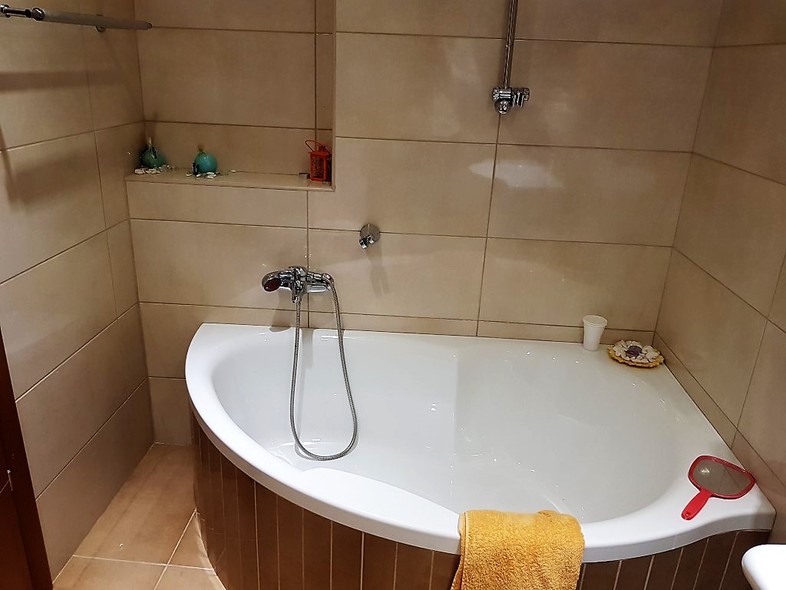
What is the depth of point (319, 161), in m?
1.983
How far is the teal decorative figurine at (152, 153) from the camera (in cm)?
204.6
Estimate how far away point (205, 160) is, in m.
1.969
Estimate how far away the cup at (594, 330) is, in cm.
200.1
